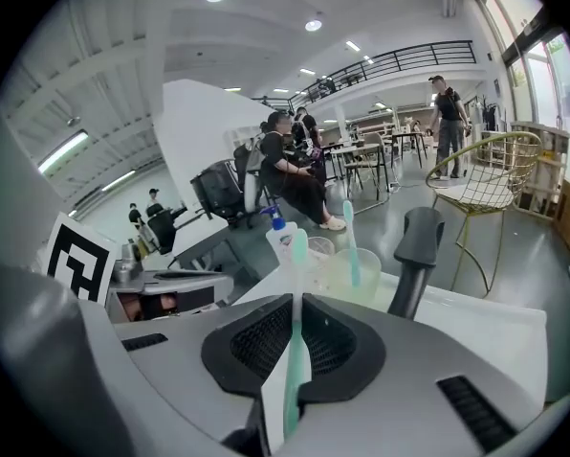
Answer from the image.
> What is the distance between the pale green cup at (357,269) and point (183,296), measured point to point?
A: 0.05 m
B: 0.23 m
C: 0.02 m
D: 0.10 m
B
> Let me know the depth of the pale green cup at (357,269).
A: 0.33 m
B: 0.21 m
B
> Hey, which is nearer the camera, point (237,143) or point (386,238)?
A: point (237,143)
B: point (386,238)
B
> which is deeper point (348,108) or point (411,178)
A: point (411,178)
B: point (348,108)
B
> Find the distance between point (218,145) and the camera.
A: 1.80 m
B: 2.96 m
B
